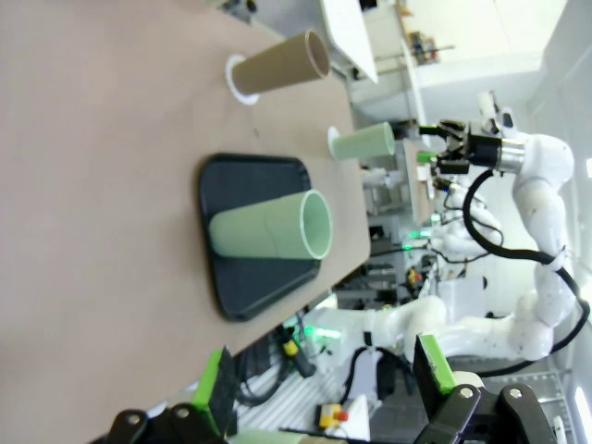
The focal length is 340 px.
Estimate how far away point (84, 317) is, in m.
0.296
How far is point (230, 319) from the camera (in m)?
0.479
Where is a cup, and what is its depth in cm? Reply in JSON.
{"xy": [289, 227], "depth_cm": 39.0}
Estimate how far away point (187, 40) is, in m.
0.455
